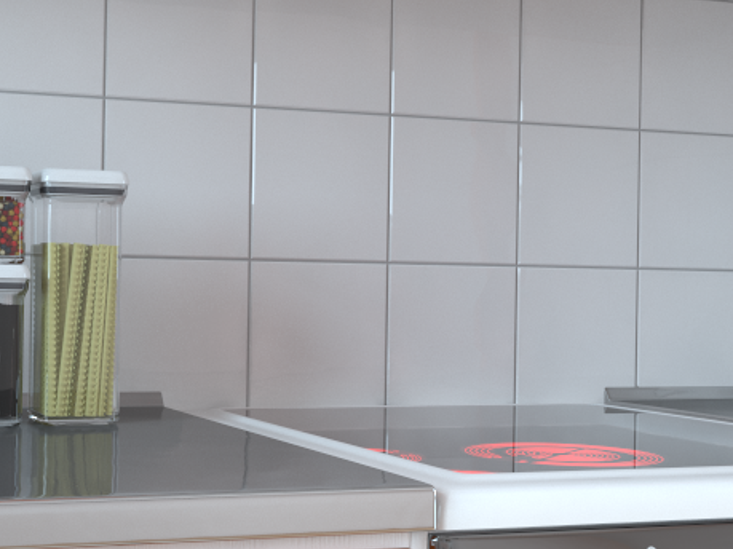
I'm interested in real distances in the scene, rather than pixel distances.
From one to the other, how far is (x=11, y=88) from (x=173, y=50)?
203 mm

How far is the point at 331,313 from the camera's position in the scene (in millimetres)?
1767

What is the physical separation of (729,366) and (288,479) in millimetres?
1111

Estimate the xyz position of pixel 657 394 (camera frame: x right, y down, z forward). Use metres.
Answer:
(0.39, 0.16, 1.97)

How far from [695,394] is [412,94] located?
579mm

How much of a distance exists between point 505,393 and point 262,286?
0.37m

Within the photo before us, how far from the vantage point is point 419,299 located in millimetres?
1820

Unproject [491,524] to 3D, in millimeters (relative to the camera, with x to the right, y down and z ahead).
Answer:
(93, 188, 1087)

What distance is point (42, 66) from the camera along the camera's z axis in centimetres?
160

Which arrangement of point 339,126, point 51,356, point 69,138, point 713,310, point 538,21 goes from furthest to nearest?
point 713,310 → point 538,21 → point 339,126 → point 69,138 → point 51,356

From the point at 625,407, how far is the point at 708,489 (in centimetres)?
64

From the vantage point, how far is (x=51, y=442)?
1255 millimetres

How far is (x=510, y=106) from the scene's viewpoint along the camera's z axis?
188 centimetres

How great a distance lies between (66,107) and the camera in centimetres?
162

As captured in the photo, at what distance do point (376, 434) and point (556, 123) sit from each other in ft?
2.14

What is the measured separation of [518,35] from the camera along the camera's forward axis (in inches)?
74.1

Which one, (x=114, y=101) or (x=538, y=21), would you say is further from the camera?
(x=538, y=21)

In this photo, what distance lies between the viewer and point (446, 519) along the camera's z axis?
1.07m

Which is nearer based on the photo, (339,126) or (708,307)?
(339,126)

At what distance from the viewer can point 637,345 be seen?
1.97 metres

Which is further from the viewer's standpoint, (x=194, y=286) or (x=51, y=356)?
(x=194, y=286)

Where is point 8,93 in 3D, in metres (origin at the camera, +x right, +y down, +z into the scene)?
(-0.41, -0.21, 1.59)

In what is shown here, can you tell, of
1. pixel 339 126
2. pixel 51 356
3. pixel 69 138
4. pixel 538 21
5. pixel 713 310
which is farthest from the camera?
pixel 713 310
